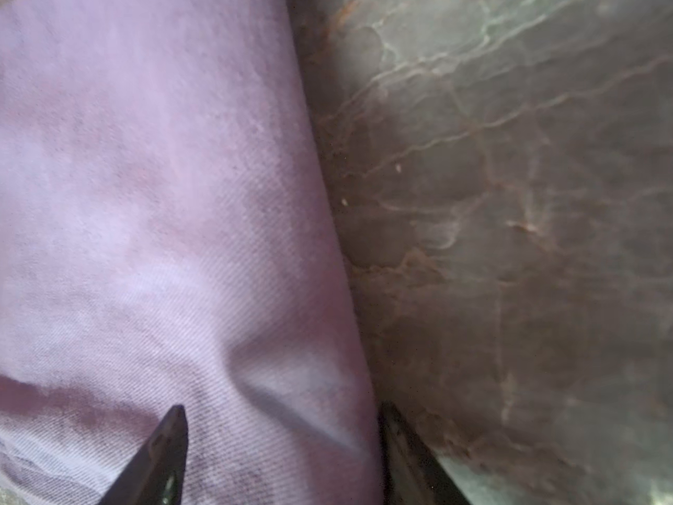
From the viewpoint of this shot, is pixel (399, 127) under 4 centimeters away? Reply YES or NO. NO
Can you tell if pixel (324, 47) is more than 20 centimeters away from the camera? Reply YES or NO. NO
Next, the distance between pixel (494, 151) and pixel (274, 474). I need it in centimetres. Answer in a sentence. The 3D distance between pixel (494, 151) and pixel (274, 474) comes to 9.9 centimeters.
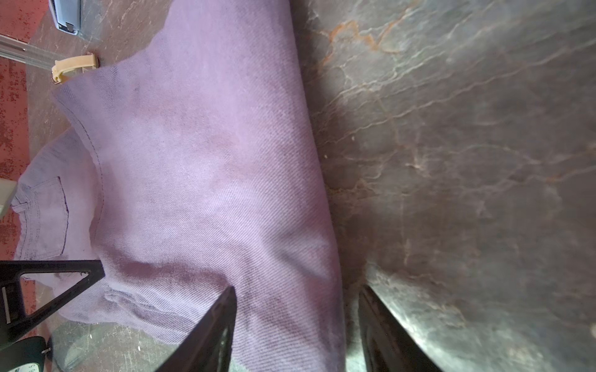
From the viewpoint of this shot, is pixel (61, 202) under 63 centimeters away? Reply YES or NO. YES
Can you tell if pixel (208, 57) is more than 17 centimeters away from the camera? Reply YES or NO. NO
Next, the distance between pixel (509, 267) and pixel (213, 124). I need it in centimetres. Answer in a sentence. The 3D distance between pixel (509, 267) and pixel (213, 124) comes to 15.8 centimeters.
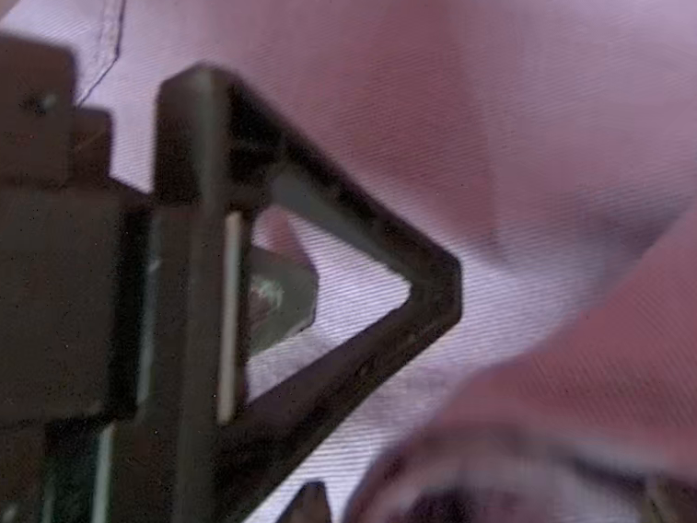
From the viewpoint of this shot, is pixel (108, 278) under 6 centimeters away? Reply YES or NO. NO
Can you tell if pixel (242, 199) is more than 20 centimeters away from the camera? Reply YES or NO. NO
Next, the distance between pixel (242, 199) and pixel (108, 278). I need it in centimetres. Answer in a sentence. The 3D distance between pixel (242, 199) and pixel (108, 278) comes to 2.3 centimeters.
